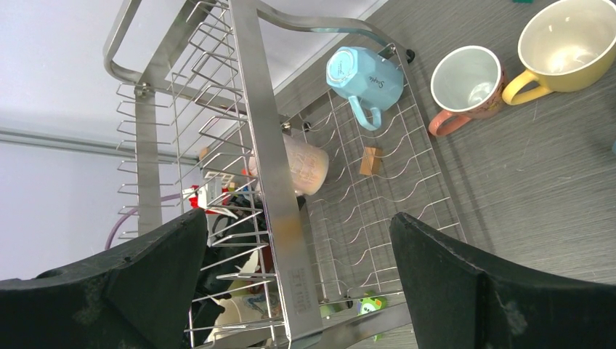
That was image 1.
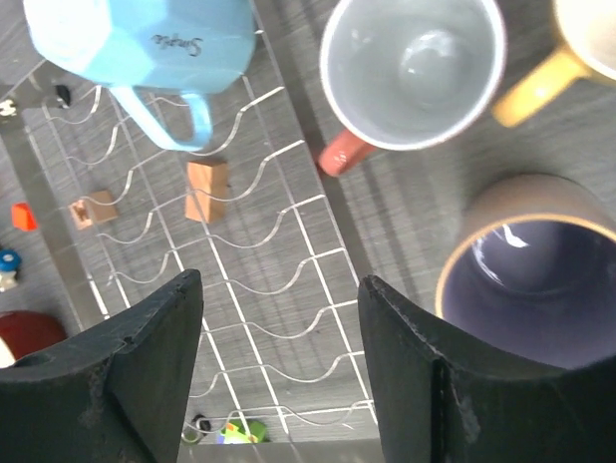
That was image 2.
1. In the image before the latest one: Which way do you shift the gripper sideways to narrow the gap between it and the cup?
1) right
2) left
1)
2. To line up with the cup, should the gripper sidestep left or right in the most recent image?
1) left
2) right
2)
